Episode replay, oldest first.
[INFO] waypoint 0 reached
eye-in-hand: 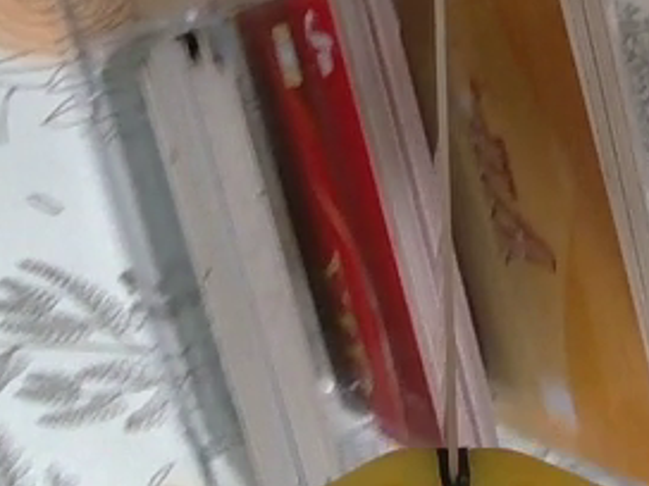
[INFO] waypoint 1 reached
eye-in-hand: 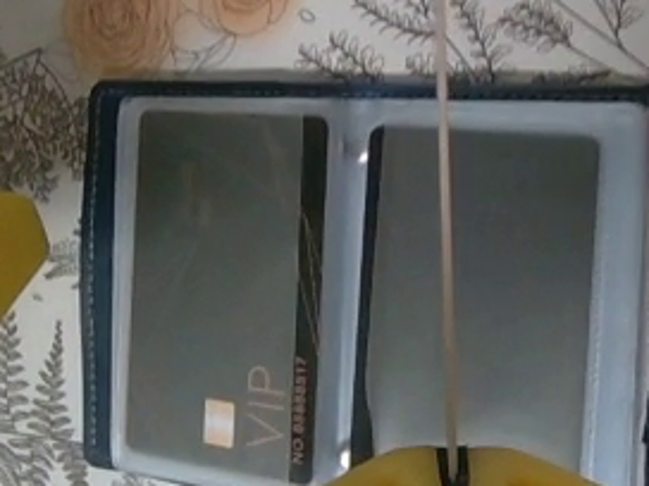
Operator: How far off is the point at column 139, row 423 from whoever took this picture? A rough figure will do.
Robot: About 0.25 m
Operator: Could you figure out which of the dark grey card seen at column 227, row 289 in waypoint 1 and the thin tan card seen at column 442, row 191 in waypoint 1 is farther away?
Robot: The dark grey card
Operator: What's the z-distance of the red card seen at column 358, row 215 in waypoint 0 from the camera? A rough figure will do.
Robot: About 0.15 m
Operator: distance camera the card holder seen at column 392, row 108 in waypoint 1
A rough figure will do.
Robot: About 0.21 m
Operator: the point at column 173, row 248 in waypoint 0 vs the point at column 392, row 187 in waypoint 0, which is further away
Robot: The point at column 173, row 248 in waypoint 0
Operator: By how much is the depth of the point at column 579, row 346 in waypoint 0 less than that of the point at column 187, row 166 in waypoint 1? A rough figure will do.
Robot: 0.09 m
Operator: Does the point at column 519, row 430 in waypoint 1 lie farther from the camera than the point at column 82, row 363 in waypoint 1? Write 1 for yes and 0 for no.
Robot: 0
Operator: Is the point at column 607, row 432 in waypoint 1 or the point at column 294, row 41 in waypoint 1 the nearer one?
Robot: The point at column 607, row 432 in waypoint 1
